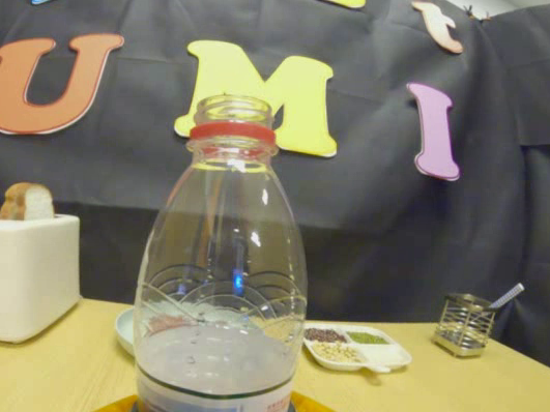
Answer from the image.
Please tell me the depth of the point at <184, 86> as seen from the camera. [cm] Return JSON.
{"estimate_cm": 63.6}
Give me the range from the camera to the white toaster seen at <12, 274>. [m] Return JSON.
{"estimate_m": 0.283}
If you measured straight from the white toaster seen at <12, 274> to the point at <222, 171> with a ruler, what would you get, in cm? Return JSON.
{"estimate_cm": 33.2}
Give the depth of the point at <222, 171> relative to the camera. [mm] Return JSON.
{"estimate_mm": 108}
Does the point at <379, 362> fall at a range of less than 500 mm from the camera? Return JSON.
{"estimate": true}
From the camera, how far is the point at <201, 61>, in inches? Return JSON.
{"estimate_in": 25.9}
